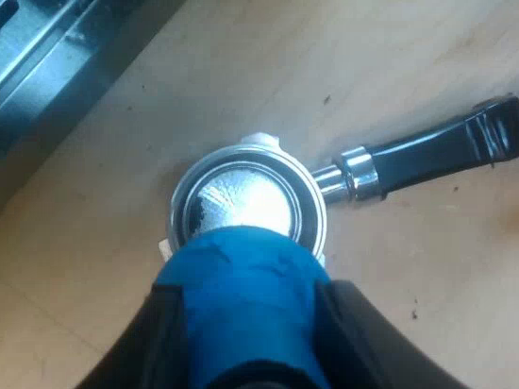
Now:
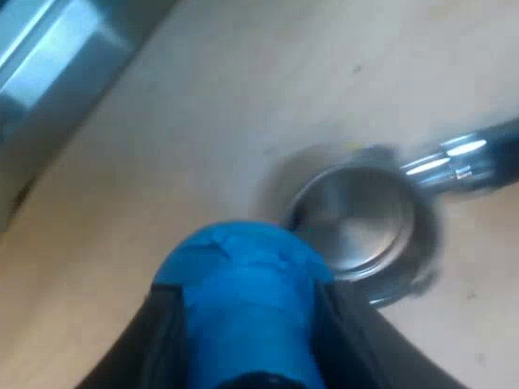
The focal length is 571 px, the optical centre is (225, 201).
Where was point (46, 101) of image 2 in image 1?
[36, 124]
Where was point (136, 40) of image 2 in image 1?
[120, 61]
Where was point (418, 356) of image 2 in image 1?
on the gripper
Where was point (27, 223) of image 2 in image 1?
[2, 240]
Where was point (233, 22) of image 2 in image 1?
[214, 48]
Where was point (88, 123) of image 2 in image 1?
[67, 141]
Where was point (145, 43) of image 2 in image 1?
[127, 64]
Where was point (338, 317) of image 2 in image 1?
on the gripper
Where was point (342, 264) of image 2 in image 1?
hidden
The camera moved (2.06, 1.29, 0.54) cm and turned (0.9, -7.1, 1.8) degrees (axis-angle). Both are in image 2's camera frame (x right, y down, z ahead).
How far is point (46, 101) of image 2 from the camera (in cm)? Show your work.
Match in image 1: (36, 124)
Lens distortion: small
Corrected for the turn = (36, 124) rotated by (-0.9, 7.1, -1.8) degrees = (110, 140)
Parallax in x = 110 - 46 = 64 px
Pixels from centre = 110 - 225 = -115 px
Depth = (focal length · move right - pixels from centre · move ahead) / parallax = (571 · 2.06 - (-115) · 0.54) / 64 = (1176.26 - (-62.1)) / 64 = 1238.36 / 64 = 19.3 cm
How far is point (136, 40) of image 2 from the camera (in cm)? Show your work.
Match in image 1: (120, 61)
Lens distortion: small
Corrected for the turn = (120, 61) rotated by (-0.9, 7.1, -1.8) degrees = (188, 75)
Parallax in x = 188 - 136 = 52 px
Pixels from centre = 188 - 225 = -37 px
Depth = (focal length · move right - pixels from centre · move ahead) / parallax = (571 · 2.06 - (-37) · 0.54) / 52 = (1176.26 - (-19.98)) / 52 = 1196.24 / 52 = 23.0 cm
